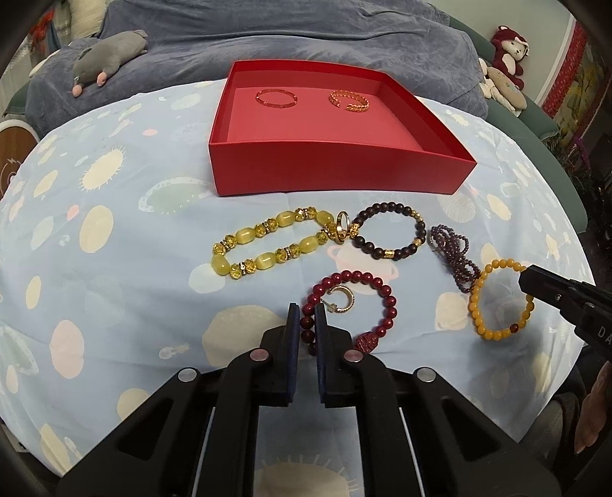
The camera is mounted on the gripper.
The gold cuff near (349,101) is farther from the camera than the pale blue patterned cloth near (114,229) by 15.3 cm.
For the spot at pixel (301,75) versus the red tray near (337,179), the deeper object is the spot at pixel (301,75).
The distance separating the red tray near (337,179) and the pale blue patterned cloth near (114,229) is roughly 18.8 cm.
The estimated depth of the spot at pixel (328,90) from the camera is 31.1 cm.
